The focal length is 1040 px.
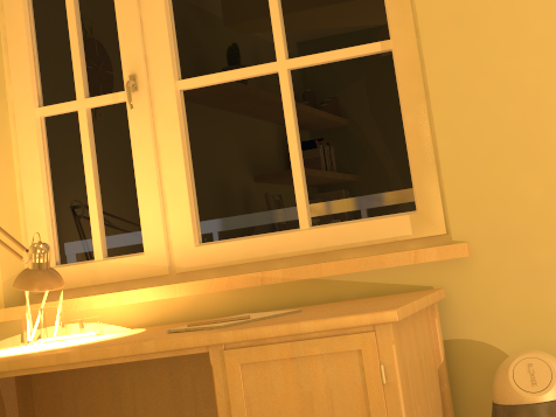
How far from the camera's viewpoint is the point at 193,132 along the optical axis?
344 centimetres

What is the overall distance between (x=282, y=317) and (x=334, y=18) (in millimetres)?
1069

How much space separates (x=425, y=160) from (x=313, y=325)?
94 centimetres

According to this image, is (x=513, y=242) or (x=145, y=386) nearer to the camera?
(x=513, y=242)

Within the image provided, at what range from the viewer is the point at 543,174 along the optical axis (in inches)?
115

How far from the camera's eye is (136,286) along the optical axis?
3.49 m

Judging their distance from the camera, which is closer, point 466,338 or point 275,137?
point 466,338

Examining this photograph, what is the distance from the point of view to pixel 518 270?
295cm

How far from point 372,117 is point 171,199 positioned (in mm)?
717

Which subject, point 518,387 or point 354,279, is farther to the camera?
point 354,279

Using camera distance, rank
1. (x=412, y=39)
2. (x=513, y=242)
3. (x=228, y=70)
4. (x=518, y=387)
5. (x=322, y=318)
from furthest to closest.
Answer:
1. (x=228, y=70)
2. (x=412, y=39)
3. (x=513, y=242)
4. (x=518, y=387)
5. (x=322, y=318)

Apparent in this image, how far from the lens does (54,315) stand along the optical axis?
3.24 metres

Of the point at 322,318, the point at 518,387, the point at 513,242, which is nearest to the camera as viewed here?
the point at 322,318

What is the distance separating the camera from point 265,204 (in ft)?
11.0

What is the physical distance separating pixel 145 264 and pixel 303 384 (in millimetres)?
1149

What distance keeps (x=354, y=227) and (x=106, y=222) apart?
34.0 inches

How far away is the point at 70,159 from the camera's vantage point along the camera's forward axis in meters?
3.58

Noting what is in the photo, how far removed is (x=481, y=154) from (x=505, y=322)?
49cm

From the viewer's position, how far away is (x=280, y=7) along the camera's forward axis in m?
3.34

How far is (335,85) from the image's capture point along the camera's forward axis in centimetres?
328

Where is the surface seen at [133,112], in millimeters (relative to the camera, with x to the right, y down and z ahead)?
(-480, -320, 3472)

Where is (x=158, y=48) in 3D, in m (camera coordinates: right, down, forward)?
(-0.40, -0.53, 3.45)

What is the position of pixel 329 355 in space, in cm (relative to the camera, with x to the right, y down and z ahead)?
(12, 34, 242)
